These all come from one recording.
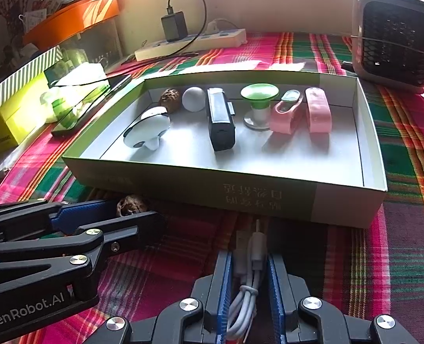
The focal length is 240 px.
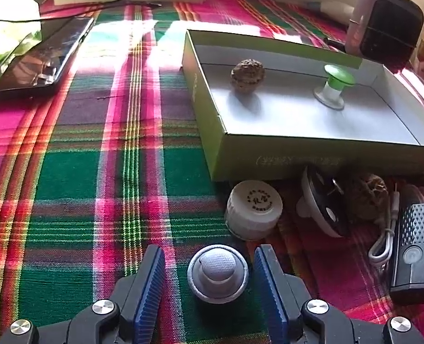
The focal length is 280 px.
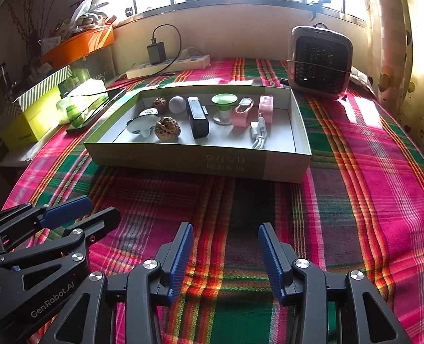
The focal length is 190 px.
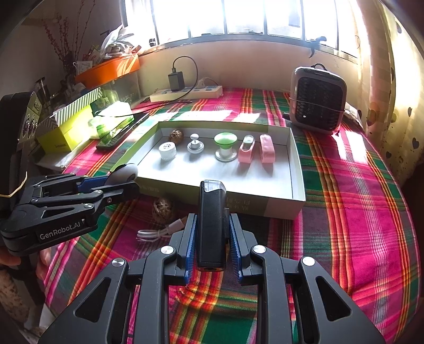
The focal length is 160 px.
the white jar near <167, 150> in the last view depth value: 24.5 cm.
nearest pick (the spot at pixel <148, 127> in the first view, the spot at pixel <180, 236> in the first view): The spot at pixel <180, 236> in the first view.
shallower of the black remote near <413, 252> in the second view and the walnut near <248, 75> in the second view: The black remote.
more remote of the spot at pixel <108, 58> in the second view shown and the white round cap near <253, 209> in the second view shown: The spot at pixel <108, 58> in the second view shown.
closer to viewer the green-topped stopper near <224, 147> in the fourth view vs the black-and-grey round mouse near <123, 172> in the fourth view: The black-and-grey round mouse.
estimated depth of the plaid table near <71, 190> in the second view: 14.4 cm.
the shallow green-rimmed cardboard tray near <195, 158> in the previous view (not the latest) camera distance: 16.7 cm.
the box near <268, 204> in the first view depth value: 13.5 cm.
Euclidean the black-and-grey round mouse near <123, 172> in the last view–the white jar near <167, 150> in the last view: 11.0 cm.
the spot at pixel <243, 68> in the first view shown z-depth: 33.1 cm.
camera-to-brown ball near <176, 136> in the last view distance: 26.8 cm.
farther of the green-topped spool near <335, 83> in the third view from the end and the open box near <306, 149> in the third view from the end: The green-topped spool.
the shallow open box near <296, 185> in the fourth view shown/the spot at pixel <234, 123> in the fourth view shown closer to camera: The shallow open box near <296, 185> in the fourth view shown.
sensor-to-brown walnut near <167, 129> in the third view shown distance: 20.9 cm.
